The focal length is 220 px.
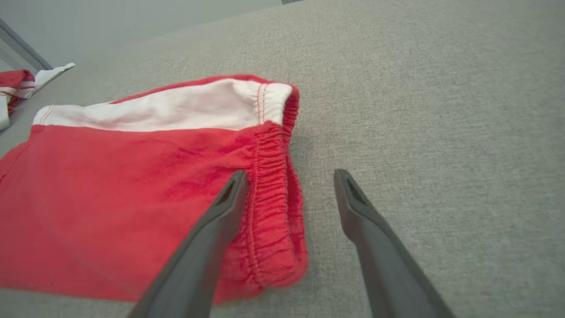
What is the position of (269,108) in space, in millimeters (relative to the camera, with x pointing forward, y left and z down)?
(113, 7, -26)

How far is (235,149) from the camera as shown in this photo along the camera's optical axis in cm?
12.9

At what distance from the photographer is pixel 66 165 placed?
161 mm

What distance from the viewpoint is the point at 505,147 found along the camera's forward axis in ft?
0.40

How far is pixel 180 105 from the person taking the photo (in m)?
0.15

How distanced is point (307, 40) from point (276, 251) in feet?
0.70

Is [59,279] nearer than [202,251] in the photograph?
No

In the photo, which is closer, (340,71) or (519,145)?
(519,145)

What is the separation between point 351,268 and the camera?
4.37 inches

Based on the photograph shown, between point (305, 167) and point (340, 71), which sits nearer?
point (305, 167)

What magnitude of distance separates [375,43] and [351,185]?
0.17 metres

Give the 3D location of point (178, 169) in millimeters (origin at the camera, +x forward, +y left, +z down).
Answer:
(138, 66, 7)

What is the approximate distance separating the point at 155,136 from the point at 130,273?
0.281 ft

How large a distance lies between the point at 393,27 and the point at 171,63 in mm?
254

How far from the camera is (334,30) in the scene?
228 millimetres

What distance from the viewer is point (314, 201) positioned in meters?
0.13

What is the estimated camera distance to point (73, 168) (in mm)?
159

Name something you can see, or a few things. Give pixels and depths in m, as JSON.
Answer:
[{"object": "shorts", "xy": [110, 199], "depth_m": 0.139}]
